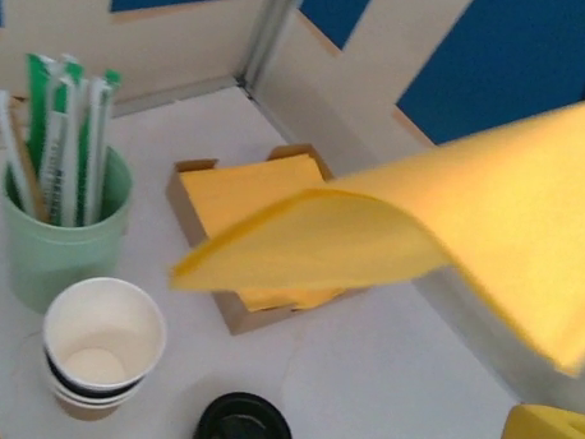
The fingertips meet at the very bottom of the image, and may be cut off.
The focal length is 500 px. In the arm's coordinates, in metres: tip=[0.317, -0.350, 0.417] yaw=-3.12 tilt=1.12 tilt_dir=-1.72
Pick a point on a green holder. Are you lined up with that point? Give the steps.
Green holder: at (68, 254)
Going straight down, the gripper lands: below the picture
Offset right in the picture ≈ -0.060 m
Offset up in the picture ≈ 0.214 m
Picture right, in the arm's axes = (cos(yaw), sin(yaw)) = (cos(-3.12), sin(-3.12)) = (-1.000, -0.022)
Picture up, in the arm's axes = (-sin(yaw), cos(yaw)) = (0.022, -1.000)
Move = offset right * picture right + offset up * picture up = -0.060 * (-1.000, -0.022) + 0.214 * (0.022, -1.000) = (0.065, -0.213) m
Goal = tip + move = (0.317, -0.350) + (0.065, -0.213) = (0.382, -0.563) m
Distance to move = sqrt(0.065^2 + (-0.213)^2) = 0.223 m
Lined up (within 0.02 m)? 0.223 >= 0.02, so no
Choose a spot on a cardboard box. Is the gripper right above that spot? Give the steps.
Cardboard box: at (238, 314)
Going straight down, the gripper lands: below the picture
Offset right in the picture ≈ 0.113 m
Offset up in the picture ≈ 0.233 m
Picture right, in the arm's axes = (cos(yaw), sin(yaw)) = (cos(-3.12), sin(-3.12)) = (-1.000, -0.022)
Picture up, in the arm's axes = (-sin(yaw), cos(yaw)) = (0.022, -1.000)
Move = offset right * picture right + offset up * picture up = 0.113 * (-1.000, -0.022) + 0.233 * (0.022, -1.000) = (-0.108, -0.235) m
Goal = tip + move = (0.317, -0.350) + (-0.108, -0.235) = (0.209, -0.585) m
Distance to move = sqrt((-0.108)^2 + (-0.235)^2) = 0.259 m
Lined up (within 0.02 m)? 0.259 >= 0.02, so no
